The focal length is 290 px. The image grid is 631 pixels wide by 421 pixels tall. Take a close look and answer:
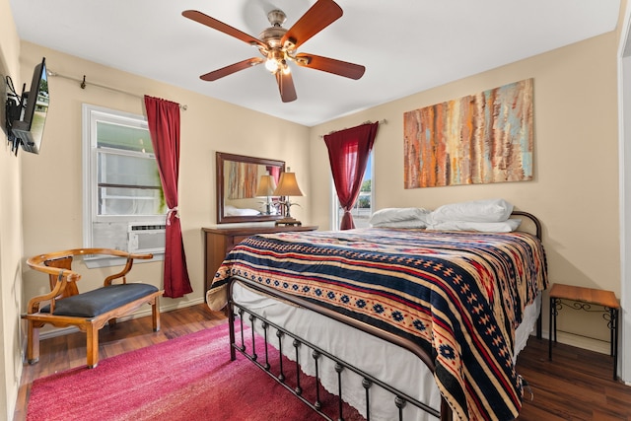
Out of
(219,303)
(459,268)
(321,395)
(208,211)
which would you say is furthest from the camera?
(208,211)

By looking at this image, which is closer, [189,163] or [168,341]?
[168,341]

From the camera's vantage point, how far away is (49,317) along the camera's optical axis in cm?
202

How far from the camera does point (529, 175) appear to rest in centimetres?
266

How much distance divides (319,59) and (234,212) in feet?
7.77

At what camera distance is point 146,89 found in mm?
3096

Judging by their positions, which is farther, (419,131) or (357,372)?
(419,131)

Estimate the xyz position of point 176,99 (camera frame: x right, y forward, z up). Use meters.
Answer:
(-1.61, 3.32, 1.30)

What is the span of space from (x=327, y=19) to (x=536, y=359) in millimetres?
2811

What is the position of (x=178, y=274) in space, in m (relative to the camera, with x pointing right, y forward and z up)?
(-1.52, 3.18, -0.71)

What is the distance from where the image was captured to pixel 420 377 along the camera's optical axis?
1.11m

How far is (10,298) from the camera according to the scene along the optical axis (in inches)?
68.9

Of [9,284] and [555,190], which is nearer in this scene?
[9,284]

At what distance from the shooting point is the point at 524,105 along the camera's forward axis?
8.82ft

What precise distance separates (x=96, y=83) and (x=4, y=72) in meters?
1.19

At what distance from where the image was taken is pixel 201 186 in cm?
354

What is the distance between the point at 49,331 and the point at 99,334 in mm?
398

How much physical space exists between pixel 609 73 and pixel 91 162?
458cm

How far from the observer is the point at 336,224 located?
15.2 feet

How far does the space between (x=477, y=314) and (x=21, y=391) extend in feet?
8.65

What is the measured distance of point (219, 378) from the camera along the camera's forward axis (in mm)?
1912

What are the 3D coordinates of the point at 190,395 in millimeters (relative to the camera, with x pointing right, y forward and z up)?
(-758, 1733, -1126)

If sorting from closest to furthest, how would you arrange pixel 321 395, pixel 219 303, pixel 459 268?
pixel 459 268
pixel 321 395
pixel 219 303
